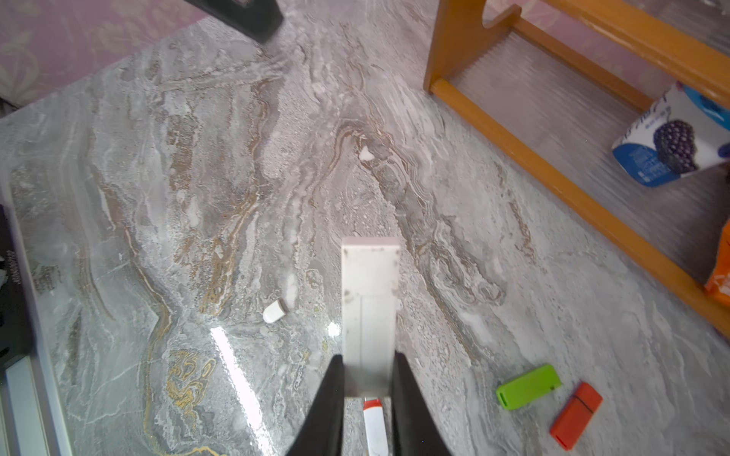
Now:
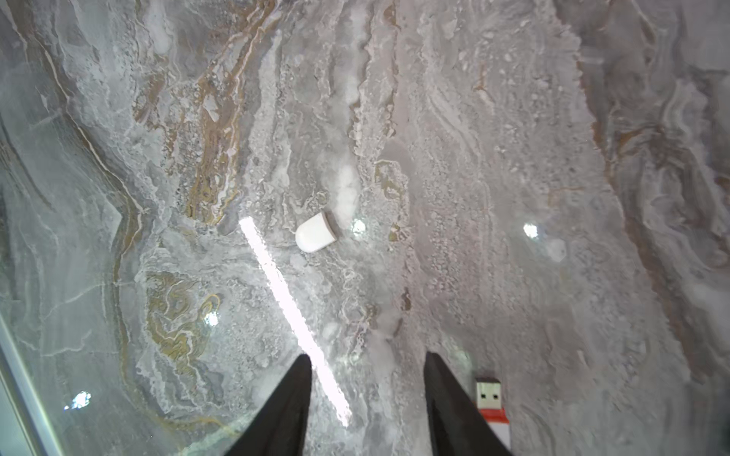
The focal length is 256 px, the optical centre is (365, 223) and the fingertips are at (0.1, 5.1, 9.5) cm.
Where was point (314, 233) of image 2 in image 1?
[273, 312]
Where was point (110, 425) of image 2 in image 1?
out of view
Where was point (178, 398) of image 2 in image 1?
[182, 436]
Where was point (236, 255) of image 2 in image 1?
[228, 332]
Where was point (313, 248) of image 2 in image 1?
[273, 321]
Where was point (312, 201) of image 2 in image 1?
[273, 294]
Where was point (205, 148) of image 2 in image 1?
[214, 273]
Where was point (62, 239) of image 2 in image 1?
[116, 337]
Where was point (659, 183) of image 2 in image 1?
[438, 266]
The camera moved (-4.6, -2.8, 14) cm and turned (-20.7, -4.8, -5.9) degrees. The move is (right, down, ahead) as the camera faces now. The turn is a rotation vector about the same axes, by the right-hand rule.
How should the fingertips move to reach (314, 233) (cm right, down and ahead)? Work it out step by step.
Same point in image 1: (273, 312)
Lens distortion: small, but non-square pixels can throw off triangulation
Estimated depth ≈ 13.8 cm
Right of the camera = (x − centre x) × depth / focal length = (314 − 365) × 13.8 / 256 = -2.7 cm
Down from the camera = (y − centre y) × depth / focal length = (233 − 223) × 13.8 / 256 = 0.5 cm
Offset = (right, down, depth) − fingertips = (-2.7, 0.5, 13.8) − (0.1, 5.1, 9.5) = (-2.8, -4.6, 4.3) cm
Would the fingertips close on that exact spot? no
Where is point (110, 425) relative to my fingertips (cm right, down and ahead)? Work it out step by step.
Same point in image 1: out of view, so can't triangulate
Estimated depth ≈ 15.5 cm
Right of the camera ≈ -15.5 cm
Down from the camera ≈ 11.4 cm
Offset = (right, down, depth) − fingertips = (-15.5, 11.4, 15.5) − (0.1, 5.1, 9.5) = (-15.6, 6.3, 6.0) cm
Would the fingertips close on that exact spot? no
